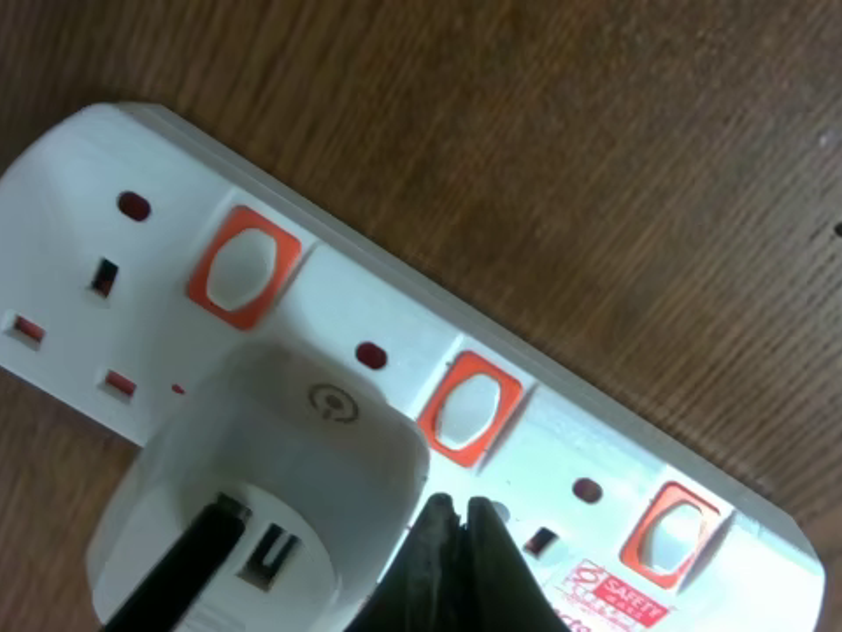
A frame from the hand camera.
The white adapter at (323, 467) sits 9.9 cm from the camera.
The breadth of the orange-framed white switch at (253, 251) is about 1.8 cm.
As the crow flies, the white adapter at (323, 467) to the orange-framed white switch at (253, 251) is 5.0 cm.
